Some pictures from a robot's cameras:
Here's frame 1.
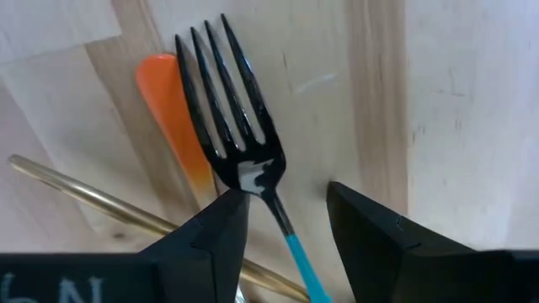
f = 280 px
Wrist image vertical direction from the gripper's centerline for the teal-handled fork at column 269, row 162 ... up
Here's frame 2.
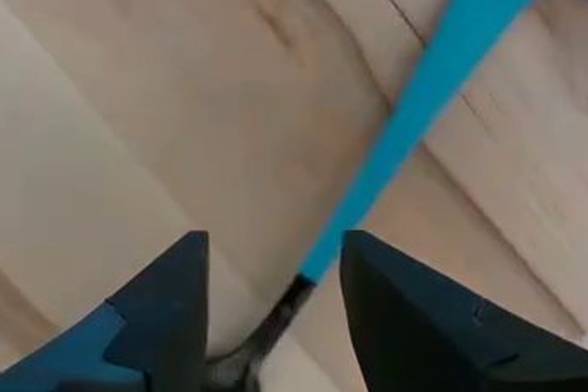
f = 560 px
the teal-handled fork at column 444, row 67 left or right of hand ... right
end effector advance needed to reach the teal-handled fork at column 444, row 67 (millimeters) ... 34
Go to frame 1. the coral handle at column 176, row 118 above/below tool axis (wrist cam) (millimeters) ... up 33
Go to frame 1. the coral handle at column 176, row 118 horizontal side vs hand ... left
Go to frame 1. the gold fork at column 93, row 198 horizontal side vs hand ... left
